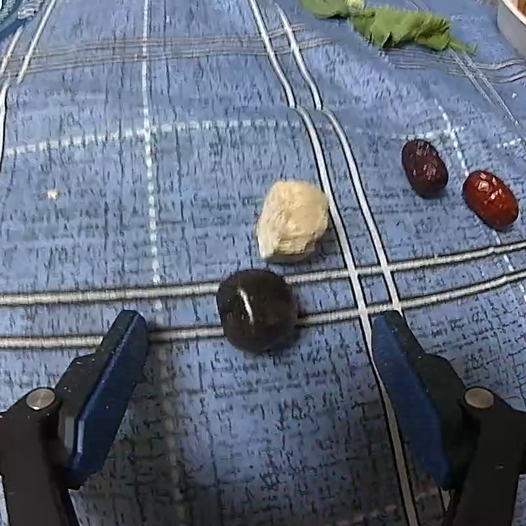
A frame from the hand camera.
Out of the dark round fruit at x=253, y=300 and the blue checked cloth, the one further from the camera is the blue checked cloth.
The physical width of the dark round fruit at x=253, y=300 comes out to 0.02 m.
